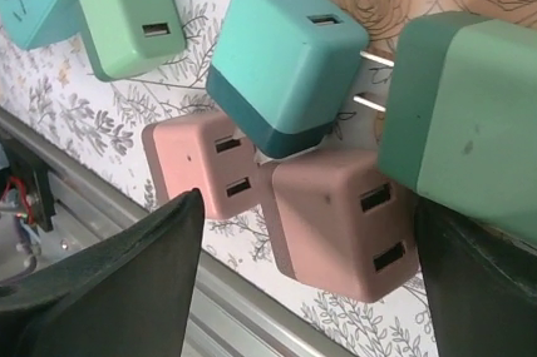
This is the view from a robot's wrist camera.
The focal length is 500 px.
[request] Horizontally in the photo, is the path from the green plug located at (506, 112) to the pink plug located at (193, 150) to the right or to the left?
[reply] left
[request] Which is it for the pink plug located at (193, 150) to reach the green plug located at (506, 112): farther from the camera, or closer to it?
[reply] closer
